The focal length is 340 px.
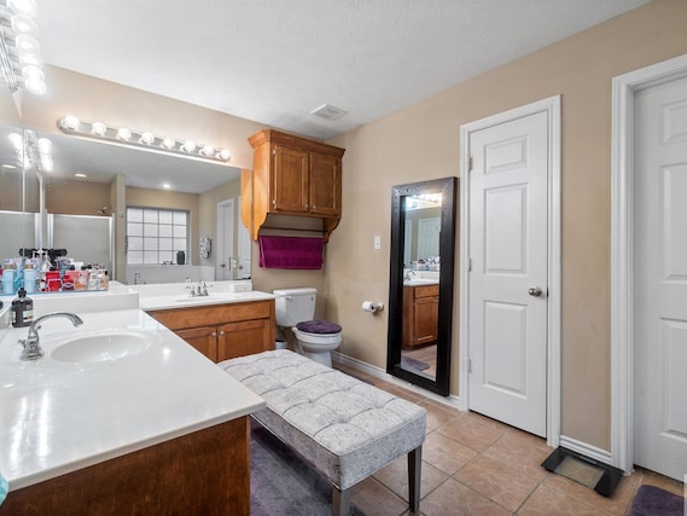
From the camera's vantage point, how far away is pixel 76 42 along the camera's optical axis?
201 centimetres

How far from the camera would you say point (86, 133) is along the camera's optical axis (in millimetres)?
2388

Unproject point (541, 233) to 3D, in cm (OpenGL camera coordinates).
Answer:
(121, 15, -206)

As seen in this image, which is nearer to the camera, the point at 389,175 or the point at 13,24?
the point at 13,24

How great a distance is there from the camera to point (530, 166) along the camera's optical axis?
2107 mm

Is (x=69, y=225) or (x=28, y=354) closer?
(x=28, y=354)

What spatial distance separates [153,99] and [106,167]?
2.17 feet

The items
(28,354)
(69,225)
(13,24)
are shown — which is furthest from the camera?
(69,225)

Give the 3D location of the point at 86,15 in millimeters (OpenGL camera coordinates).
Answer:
(-1364, 1287, -1790)

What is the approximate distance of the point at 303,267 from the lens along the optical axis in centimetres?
346

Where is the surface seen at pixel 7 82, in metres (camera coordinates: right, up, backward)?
(-1.56, 0.81, -1.57)

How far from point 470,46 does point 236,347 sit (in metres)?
2.61

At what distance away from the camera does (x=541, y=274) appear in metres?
2.06

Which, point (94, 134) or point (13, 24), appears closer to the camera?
point (13, 24)

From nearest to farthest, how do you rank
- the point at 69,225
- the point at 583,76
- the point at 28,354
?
1. the point at 28,354
2. the point at 583,76
3. the point at 69,225

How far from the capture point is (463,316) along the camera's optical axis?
2.41 meters

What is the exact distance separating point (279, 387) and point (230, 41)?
1987mm

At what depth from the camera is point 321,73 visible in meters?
2.34

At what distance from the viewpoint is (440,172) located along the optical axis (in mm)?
2592

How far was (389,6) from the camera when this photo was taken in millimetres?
1725

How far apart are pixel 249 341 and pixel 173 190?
1.41m

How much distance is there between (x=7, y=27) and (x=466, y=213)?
2.71 metres

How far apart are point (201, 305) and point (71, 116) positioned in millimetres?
1576
